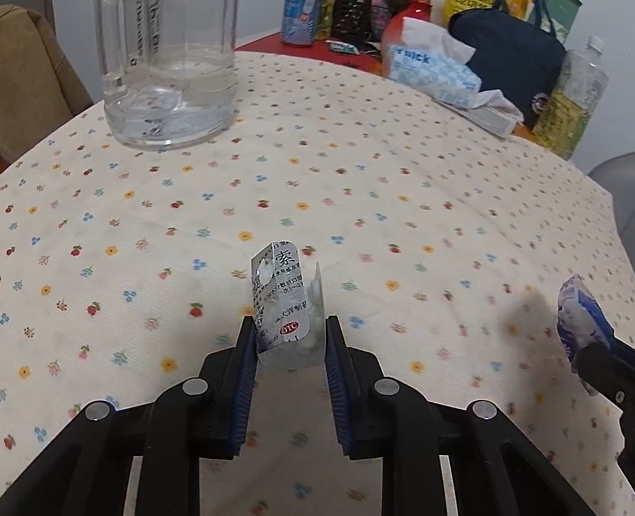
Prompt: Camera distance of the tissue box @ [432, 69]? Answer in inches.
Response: about 15.2 inches

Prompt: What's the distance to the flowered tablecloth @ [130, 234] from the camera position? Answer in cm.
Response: about 17.2 centimetres

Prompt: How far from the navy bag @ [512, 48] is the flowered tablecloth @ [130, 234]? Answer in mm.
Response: about 612 millimetres

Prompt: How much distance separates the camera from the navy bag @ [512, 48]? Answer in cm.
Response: about 40.0 centimetres

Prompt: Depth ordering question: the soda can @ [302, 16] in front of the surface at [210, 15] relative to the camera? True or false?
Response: false

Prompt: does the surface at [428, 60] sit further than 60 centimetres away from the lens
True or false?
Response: false

